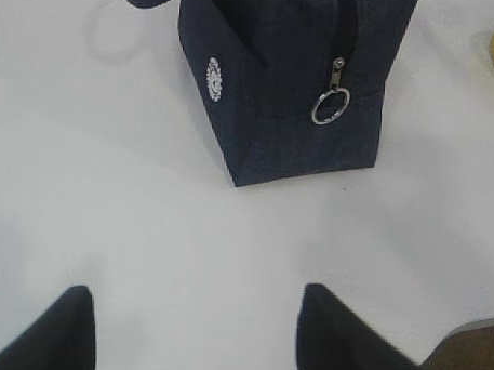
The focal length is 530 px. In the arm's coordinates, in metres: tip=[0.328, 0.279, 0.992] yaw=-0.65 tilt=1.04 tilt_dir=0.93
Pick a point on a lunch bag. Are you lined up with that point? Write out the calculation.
Lunch bag: at (294, 61)
Going straight down, the gripper lands: below the picture
Offset right in the picture: about 0.066 m
Offset up in the picture: about 0.235 m
Picture right, in the arm's axes = (cos(yaw), sin(yaw)) = (cos(-0.65), sin(-0.65)) = (0.796, -0.605)
Picture up, in the arm's axes = (-sin(yaw), cos(yaw)) = (0.605, 0.796)
Move = offset right * picture right + offset up * picture up = 0.066 * (0.796, -0.605) + 0.235 * (0.605, 0.796) = (0.195, 0.147) m
Goal = tip + move = (0.328, 0.279) + (0.195, 0.147) = (0.523, 0.426) m
Distance to move = sqrt(0.195^2 + 0.147^2) = 0.244 m
Lined up (within 0.02 m)? 0.244 >= 0.02, so no
